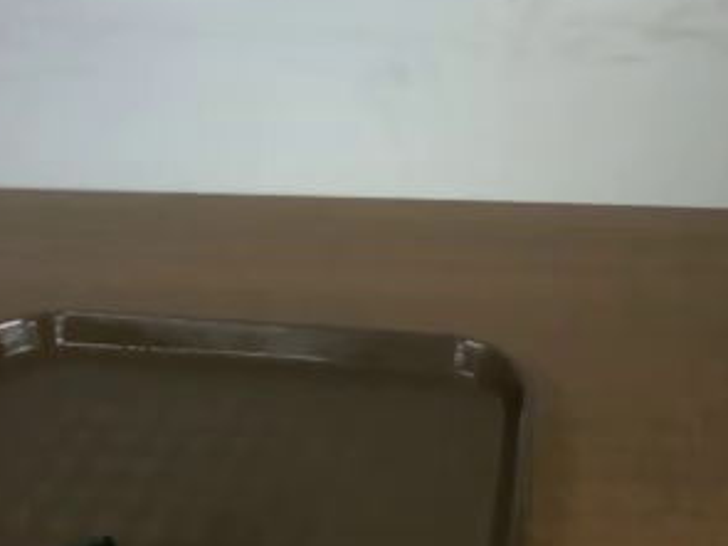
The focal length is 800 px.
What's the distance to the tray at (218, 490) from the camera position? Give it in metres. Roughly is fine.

about 0.36 m

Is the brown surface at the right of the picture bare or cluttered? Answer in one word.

Bare

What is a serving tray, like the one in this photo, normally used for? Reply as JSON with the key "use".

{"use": "carrying or holding items such as food and drinks"}

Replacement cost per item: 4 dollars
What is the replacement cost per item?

4 dollars per item

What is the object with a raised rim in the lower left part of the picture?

It is a dark brown tray.

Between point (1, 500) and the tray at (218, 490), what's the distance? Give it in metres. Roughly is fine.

about 0.09 m

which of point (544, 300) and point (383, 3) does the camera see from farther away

point (383, 3)

